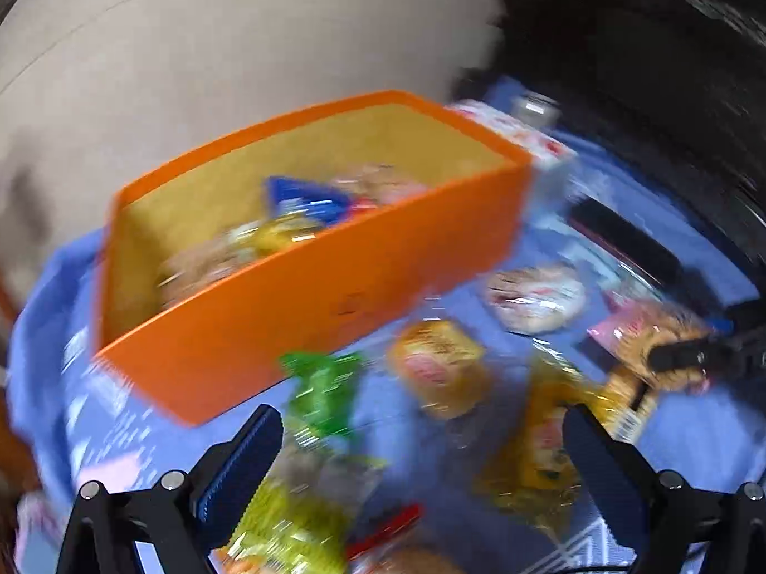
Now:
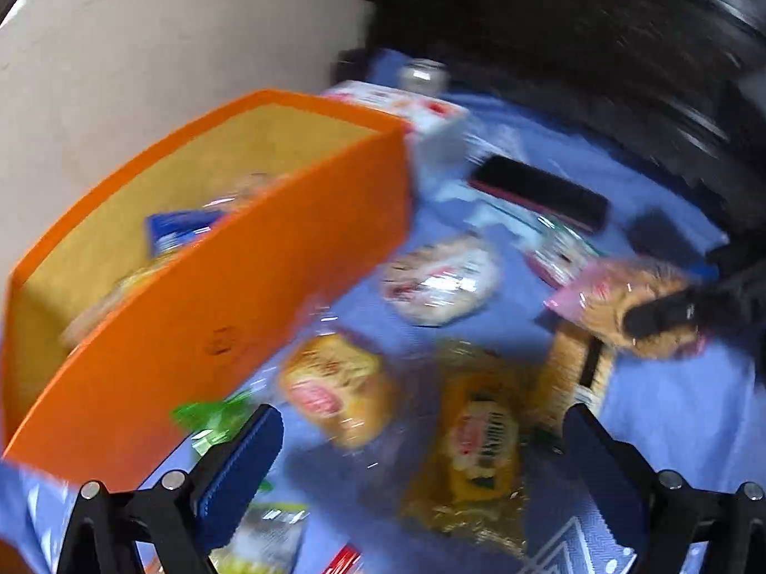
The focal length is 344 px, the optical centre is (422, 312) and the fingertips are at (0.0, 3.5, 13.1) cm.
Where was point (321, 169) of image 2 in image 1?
[462, 186]
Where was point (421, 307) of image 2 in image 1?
[519, 317]
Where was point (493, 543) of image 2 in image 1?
[539, 527]
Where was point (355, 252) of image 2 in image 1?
[466, 258]
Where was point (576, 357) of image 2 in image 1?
[629, 384]
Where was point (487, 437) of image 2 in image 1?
[562, 438]
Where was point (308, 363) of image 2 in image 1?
[422, 340]
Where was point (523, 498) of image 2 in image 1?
[575, 495]
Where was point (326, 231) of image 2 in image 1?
[448, 236]
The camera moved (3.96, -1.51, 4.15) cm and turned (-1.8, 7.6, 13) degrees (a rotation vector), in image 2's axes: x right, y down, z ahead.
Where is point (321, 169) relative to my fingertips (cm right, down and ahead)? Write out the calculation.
Match in image 1: (462, 186)
Lens distortion: too large to triangulate
Depth by eye ≈ 17.4 cm
Right of the camera ≈ -5.7 cm
Down from the camera ≈ -8.0 cm
Offset = (right, down, depth) - fingertips = (-5.7, -8.0, 17.4) - (0.0, 3.5, 13.1) = (-5.7, -11.5, 4.3) cm
If I closed now, would that point be between the fingertips? no
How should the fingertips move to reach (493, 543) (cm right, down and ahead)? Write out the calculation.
Match in image 1: (539, 527)
Lens distortion: too large to triangulate
Depth by eye ≈ 15.5 cm
Right of the camera ≈ 3.9 cm
Down from the camera ≈ 12.7 cm
Offset = (right, down, depth) - fingertips = (3.9, 12.7, 15.5) - (0.0, 3.5, 13.1) = (3.9, 9.2, 2.4) cm
If I closed now, would that point be between the fingertips? no
